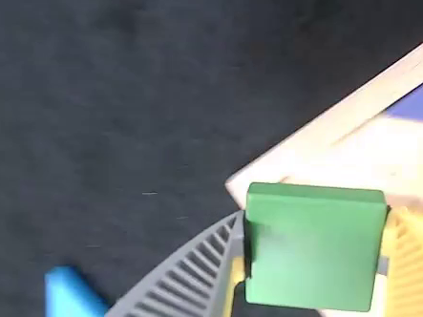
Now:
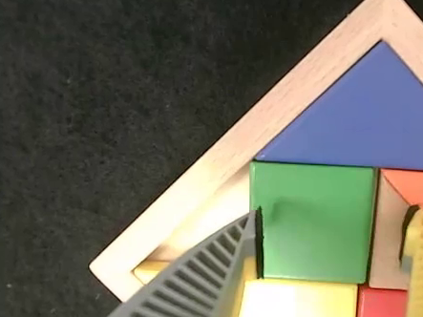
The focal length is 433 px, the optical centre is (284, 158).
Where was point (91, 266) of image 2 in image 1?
[225, 184]
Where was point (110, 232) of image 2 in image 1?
[243, 155]
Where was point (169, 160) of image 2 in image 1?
[304, 103]
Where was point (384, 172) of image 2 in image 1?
out of view
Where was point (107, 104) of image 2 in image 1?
[264, 50]
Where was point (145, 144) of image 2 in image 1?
[288, 87]
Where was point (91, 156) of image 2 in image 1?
[241, 91]
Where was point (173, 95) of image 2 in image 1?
[320, 50]
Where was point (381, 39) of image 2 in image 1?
out of view
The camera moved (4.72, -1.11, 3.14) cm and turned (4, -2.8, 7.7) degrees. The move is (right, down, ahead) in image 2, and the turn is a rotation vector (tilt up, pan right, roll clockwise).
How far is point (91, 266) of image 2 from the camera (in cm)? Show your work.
In image 1: (225, 184)
Lens distortion: small
Corrected for the turn = (225, 184) rotated by (-4, 2.8, -7.7) degrees = (252, 221)
Shift in x = 252 - 91 = 161 px
Pixels from centre = 252 - 284 = -32 px
Depth = (focal length · move right - pixels from centre · move ahead) / shift = (433 · 4.72 - (-32) · 3.14) / 161 = (2043.76 - (-100.48)) / 161 = 2144.24 / 161 = 13.3 cm
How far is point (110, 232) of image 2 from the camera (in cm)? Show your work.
In image 1: (243, 155)
Lens distortion: small
Corrected for the turn = (243, 155) rotated by (-4, 2.8, -7.7) degrees = (266, 189)
Shift in x = 266 - 110 = 156 px
Pixels from centre = 266 - 284 = -18 px
Depth = (focal length · move right - pixels from centre · move ahead) / shift = (433 · 4.72 - (-18) · 3.14) / 156 = (2043.76 - (-56.52)) / 156 = 2100.28 / 156 = 13.5 cm
